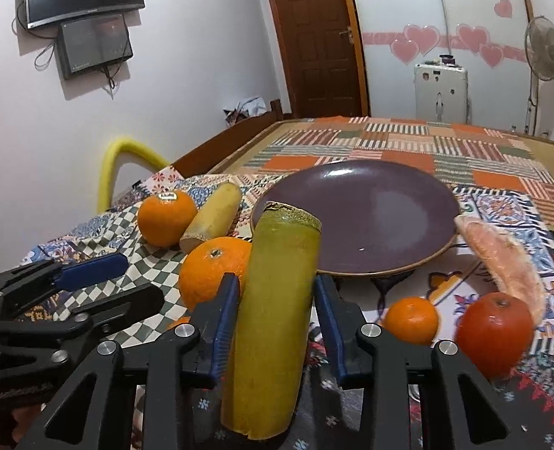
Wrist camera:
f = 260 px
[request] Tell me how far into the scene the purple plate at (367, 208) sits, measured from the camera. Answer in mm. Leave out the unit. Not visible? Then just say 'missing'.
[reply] 247
